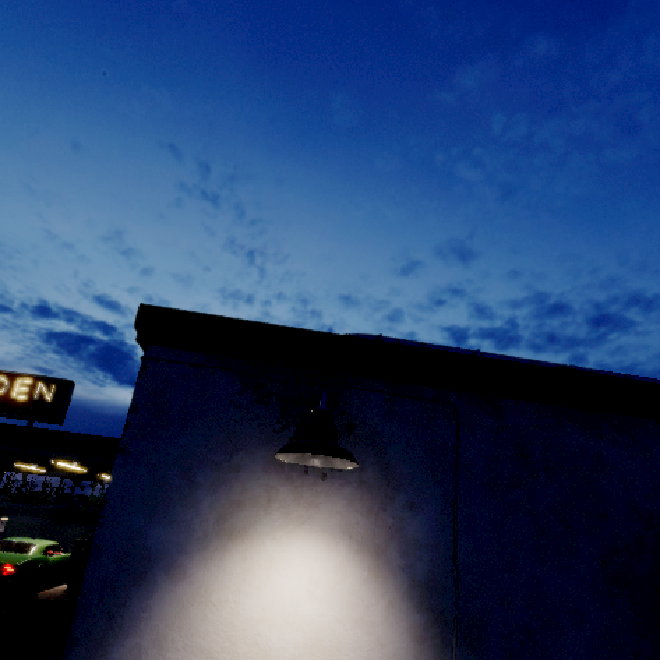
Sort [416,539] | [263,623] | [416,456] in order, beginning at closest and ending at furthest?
[263,623] → [416,539] → [416,456]

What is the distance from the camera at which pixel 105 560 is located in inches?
96.6

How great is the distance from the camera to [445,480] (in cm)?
293

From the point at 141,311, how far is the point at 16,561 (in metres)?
15.1

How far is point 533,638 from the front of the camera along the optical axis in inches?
103

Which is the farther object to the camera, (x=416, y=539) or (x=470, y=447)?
(x=470, y=447)

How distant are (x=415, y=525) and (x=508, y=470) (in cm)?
77

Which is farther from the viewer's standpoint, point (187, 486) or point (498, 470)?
point (498, 470)

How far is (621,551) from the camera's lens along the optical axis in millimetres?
2899

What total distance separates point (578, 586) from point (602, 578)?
0.18 m

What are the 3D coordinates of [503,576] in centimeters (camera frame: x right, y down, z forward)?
(110, 158, 273)

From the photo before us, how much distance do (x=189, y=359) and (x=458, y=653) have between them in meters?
2.49

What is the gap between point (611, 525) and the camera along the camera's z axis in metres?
2.96

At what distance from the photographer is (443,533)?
2.78 meters

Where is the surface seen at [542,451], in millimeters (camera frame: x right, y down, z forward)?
(1489, 872, 3108)

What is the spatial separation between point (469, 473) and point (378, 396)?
0.80 metres

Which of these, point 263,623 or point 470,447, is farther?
point 470,447

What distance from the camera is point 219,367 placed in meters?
3.00

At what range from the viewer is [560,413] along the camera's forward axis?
3247 mm

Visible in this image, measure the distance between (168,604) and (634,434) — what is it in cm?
336

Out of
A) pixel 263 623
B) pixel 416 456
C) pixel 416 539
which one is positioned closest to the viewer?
pixel 263 623

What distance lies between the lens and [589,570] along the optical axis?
2.82 meters

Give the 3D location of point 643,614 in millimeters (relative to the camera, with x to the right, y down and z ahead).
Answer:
(2011, 1838, 2754)
